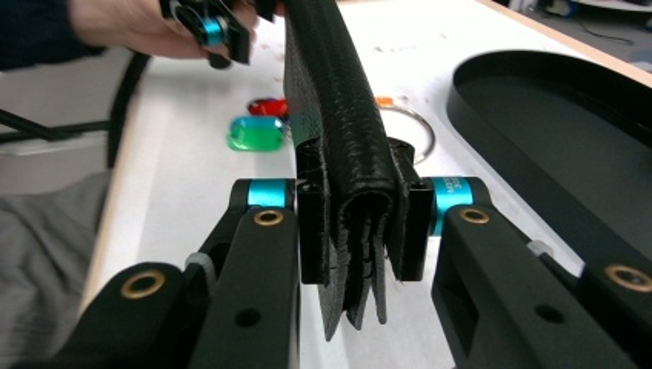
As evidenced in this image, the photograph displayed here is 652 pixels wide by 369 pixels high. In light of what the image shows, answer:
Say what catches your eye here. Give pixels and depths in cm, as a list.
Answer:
- wallet [331, 99]: 11.0 cm

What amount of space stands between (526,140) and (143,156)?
1.045 feet

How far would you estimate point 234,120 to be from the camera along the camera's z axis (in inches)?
11.31

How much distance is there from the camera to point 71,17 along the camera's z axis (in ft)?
0.98

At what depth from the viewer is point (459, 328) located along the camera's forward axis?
0.07m

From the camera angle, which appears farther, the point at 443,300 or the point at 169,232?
the point at 169,232

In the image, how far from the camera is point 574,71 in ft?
1.06

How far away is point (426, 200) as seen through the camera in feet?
0.27

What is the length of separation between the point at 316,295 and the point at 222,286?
0.14 m

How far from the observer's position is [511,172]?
9.30 inches

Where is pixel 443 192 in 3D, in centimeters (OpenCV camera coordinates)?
(3.0, 0.2, 8.6)

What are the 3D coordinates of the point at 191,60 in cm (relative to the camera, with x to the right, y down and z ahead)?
(-16.3, -15.0, 40.5)

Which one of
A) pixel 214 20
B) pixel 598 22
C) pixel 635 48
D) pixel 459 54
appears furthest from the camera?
pixel 598 22

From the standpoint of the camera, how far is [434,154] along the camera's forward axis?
10.57 inches

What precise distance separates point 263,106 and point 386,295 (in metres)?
0.19

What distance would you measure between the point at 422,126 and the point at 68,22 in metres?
0.33

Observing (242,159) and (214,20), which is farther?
(242,159)

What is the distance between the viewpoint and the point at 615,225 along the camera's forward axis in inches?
8.42
